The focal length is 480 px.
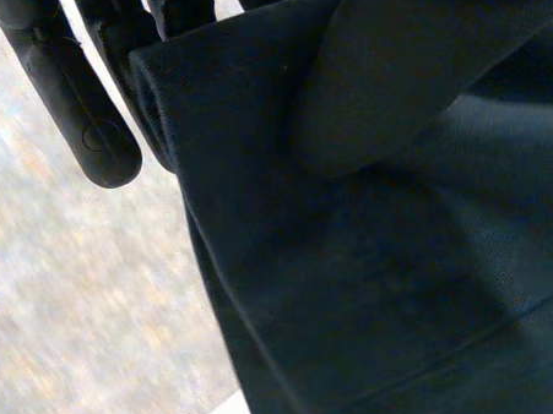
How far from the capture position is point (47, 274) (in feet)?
2.090

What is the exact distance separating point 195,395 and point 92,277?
23.0 centimetres

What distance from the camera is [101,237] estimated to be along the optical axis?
0.655 metres

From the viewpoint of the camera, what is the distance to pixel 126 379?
679 mm

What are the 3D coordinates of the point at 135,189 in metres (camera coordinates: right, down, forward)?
(-0.199, -0.025, 0.665)

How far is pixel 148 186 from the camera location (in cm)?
67.0

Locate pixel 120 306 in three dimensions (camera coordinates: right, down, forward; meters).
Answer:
(-0.219, 0.140, 0.670)

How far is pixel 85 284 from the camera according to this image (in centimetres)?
65.3

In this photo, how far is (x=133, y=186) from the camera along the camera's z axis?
66.4cm

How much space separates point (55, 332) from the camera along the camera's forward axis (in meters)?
0.646

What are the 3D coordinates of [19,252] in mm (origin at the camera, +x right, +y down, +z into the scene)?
(-346, 62, 624)

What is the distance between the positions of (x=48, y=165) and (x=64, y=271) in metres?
0.146

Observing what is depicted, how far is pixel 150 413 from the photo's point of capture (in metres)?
0.693

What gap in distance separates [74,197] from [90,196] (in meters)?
0.021

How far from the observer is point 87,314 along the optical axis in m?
0.657
